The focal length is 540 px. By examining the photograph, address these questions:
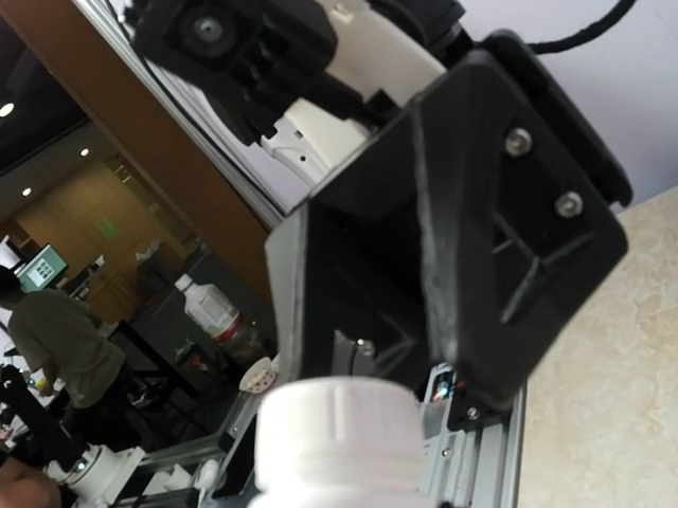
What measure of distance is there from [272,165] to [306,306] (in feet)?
2.159

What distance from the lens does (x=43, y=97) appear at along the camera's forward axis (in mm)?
4171

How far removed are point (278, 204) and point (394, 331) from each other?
0.660 meters

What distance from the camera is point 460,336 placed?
0.087 metres

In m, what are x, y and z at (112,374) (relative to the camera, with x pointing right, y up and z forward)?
(-1.074, -0.582, 2.488)

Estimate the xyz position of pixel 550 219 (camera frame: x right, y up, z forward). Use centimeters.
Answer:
(5.3, 0.9, 12.8)

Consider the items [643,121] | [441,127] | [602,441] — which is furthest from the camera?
[643,121]

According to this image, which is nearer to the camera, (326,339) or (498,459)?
(326,339)

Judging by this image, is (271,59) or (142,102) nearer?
(271,59)

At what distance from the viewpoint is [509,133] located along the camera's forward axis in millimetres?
119

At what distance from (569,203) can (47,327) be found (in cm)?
261.6

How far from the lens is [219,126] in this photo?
30.25 inches

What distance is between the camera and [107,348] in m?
2.521

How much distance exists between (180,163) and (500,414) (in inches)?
51.34

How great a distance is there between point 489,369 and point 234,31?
103 millimetres

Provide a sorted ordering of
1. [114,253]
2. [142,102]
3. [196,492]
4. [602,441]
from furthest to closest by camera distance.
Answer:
[114,253] → [142,102] → [196,492] → [602,441]

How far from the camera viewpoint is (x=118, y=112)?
1510mm

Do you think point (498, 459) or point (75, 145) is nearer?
point (498, 459)

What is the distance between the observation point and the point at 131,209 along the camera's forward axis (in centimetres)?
441.7

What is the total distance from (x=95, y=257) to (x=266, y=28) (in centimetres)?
449.1

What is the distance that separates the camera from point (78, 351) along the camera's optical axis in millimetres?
2394

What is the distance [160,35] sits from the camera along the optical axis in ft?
0.431

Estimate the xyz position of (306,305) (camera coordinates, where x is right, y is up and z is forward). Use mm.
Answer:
(-7, -13, 134)
